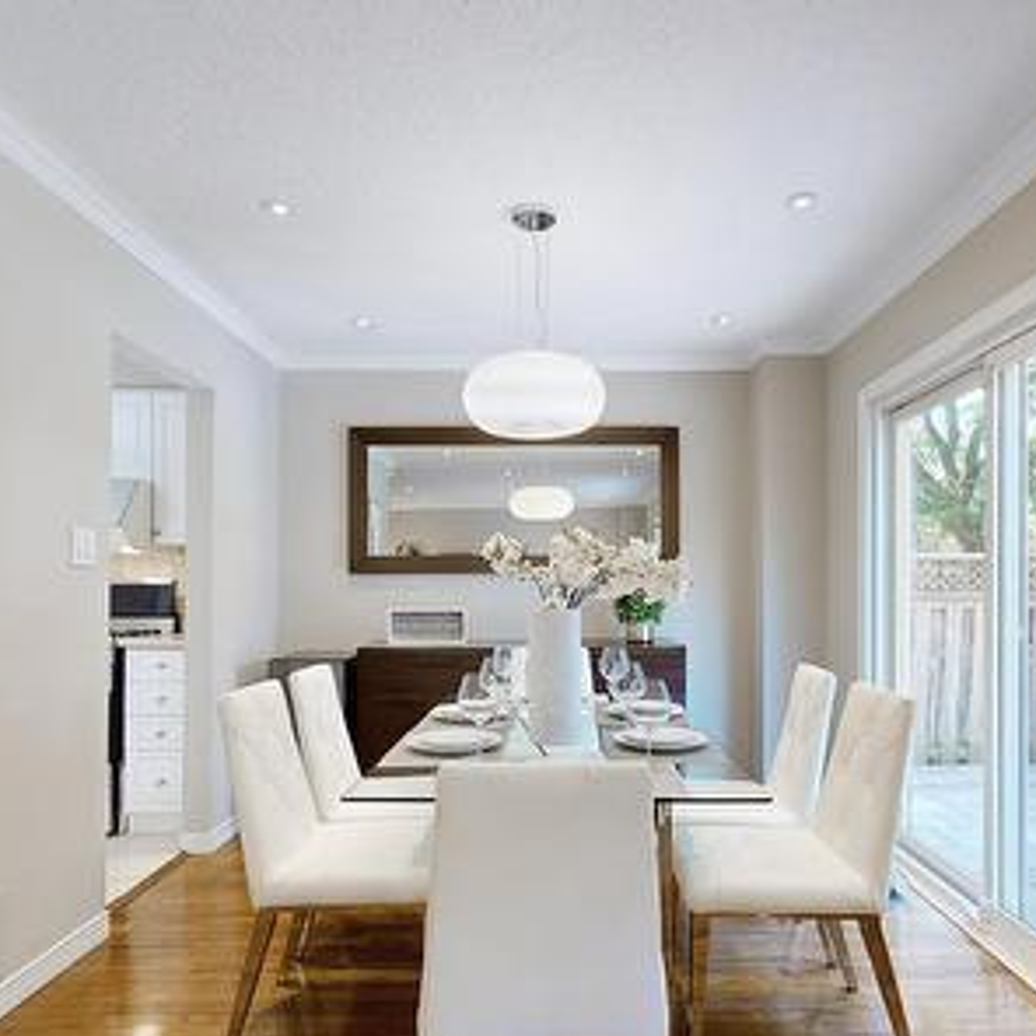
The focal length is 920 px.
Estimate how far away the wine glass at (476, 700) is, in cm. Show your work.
Opposite edges: (477, 672), (477, 726)
True span ≈ 17.0 cm
Apparent span = 726 − 672 = 54 px
Distance from the camera = focal length × true span / apparent span = 920 × 17.0 / 54 = 289.6 cm
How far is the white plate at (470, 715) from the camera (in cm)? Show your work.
Opposite edges: (430, 714), (504, 717)
True span ≈ 24.2 cm
Apparent span = √((504 − 430)² + (717 − 714)²) = 74 px
Distance from the camera = focal length × true span / apparent span = 920 × 24.2 / 74 = 300.9 cm
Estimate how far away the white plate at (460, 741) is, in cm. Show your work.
Opposite edges: (407, 744), (503, 739)
True span ≈ 26.8 cm
Apparent span = √((503 − 407)² + (744 − 739)²) = 96 px
Distance from the camera = focal length × true span / apparent span = 920 × 26.8 / 96 = 256.8 cm
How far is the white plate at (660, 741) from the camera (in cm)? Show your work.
Opposite edges: (612, 739), (708, 739)
True span ≈ 26.7 cm
Apparent span = 708 − 612 = 96 px
Distance from the camera = focal length × true span / apparent span = 920 × 26.7 / 96 = 255.9 cm
